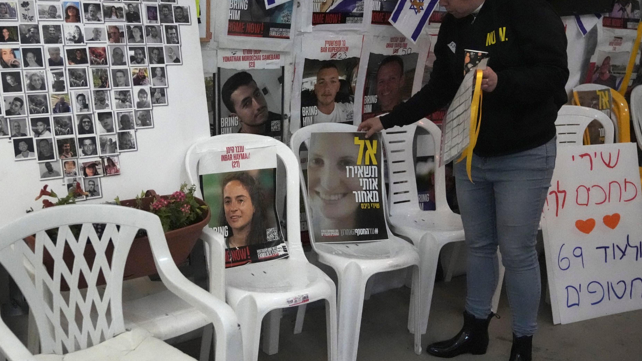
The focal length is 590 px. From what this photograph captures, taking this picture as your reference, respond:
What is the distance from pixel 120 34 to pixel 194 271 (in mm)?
1064

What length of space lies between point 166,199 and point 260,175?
572mm

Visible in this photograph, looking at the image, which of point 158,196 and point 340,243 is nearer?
point 158,196

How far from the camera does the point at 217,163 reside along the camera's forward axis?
2340 mm

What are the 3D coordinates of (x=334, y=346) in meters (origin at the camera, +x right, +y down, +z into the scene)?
(0.05, 0.62, 2.26)

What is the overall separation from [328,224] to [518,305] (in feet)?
2.75

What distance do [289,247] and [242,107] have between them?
2.16 ft

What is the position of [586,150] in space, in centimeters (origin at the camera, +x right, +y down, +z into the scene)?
(131, -15, 303)

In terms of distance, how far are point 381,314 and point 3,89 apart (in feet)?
6.68

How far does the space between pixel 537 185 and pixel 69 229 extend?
1.60m

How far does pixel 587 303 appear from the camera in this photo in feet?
10.0

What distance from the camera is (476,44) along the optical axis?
2.17m

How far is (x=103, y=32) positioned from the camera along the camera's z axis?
80.9 inches

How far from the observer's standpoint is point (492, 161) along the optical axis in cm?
224

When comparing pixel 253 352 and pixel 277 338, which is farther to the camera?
pixel 277 338

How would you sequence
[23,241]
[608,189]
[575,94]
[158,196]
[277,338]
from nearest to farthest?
[23,241]
[158,196]
[277,338]
[608,189]
[575,94]

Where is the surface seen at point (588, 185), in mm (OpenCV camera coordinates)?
(1317, 25, 3042)

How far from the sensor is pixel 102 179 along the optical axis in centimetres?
207

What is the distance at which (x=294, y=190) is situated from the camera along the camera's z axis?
2458 mm

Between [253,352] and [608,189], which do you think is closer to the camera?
[253,352]

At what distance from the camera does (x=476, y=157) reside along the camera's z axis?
2.28 meters

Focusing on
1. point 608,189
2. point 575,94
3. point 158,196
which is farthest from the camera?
point 575,94

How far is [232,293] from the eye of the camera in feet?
6.81
